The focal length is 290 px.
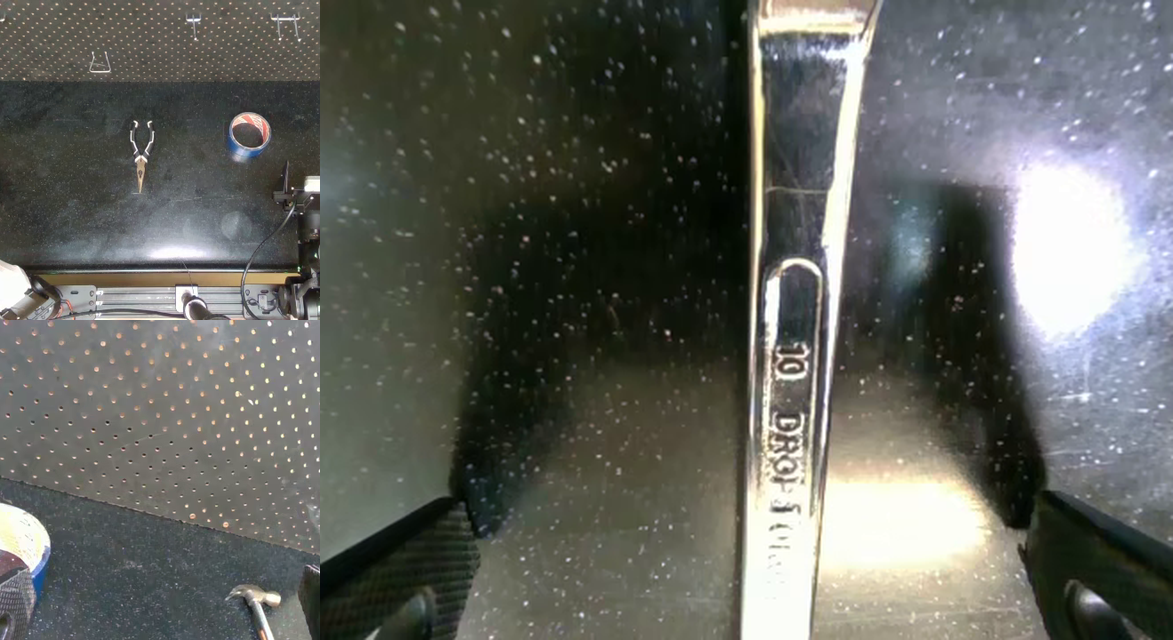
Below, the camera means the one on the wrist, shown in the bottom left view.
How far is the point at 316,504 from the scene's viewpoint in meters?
0.40

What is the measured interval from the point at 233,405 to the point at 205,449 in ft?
0.20

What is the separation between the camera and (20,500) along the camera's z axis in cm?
32.6

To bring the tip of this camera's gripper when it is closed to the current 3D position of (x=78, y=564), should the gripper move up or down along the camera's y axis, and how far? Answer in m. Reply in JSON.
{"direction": "down", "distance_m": 0.050}

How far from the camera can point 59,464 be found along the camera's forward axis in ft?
1.13

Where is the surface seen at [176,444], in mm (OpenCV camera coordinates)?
(20, -41, 344)

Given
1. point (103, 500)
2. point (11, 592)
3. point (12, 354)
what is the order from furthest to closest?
point (103, 500), point (12, 354), point (11, 592)

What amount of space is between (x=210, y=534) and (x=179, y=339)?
0.798 ft

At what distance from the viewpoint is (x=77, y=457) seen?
0.34m

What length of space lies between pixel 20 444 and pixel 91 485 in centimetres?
9.2

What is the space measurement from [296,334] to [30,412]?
291mm

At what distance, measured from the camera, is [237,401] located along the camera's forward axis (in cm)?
32.5

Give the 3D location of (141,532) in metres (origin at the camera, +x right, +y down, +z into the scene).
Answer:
(-0.022, 0.064, 0.351)

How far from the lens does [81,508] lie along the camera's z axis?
1.152 ft

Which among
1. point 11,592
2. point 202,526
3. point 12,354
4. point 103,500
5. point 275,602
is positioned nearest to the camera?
point 11,592

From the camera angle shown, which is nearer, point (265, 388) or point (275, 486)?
point (265, 388)

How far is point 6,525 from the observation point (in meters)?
0.25

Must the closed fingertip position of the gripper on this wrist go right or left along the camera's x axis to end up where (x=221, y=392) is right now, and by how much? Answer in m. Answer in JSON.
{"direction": "right", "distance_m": 0.065}

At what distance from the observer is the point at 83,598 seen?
25.4cm

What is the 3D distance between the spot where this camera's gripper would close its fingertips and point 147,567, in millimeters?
219

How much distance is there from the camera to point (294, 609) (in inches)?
12.92

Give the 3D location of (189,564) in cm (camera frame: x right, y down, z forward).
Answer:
(3.4, 9.7, 33.2)

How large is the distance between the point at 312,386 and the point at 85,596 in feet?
1.06

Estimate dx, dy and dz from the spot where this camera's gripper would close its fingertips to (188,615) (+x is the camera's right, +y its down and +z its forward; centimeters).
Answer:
(2.5, 9.8, 17.6)

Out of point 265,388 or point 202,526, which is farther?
point 202,526

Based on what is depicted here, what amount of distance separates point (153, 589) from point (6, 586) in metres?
0.22

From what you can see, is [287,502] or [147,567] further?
[287,502]
